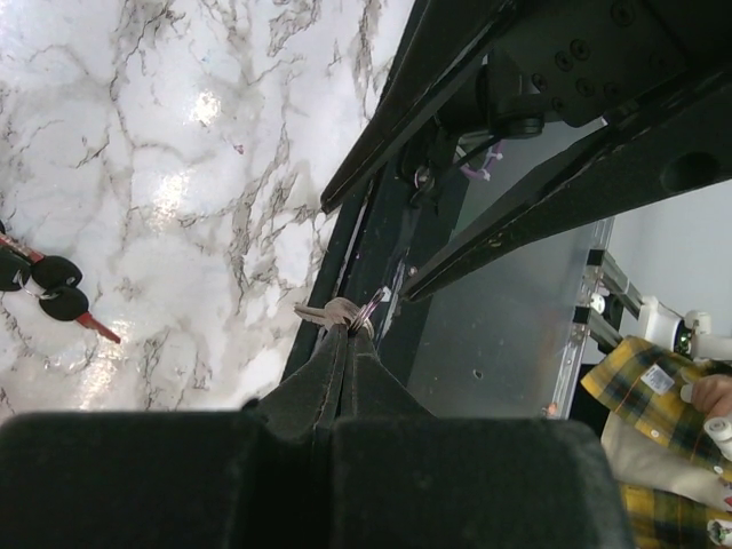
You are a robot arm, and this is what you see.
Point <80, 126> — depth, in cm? 27.0cm.
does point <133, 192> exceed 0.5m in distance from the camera Nope.
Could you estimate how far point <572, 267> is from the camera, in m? 0.768m.
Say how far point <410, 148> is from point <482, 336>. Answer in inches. 10.6in.
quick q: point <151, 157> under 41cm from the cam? Yep.
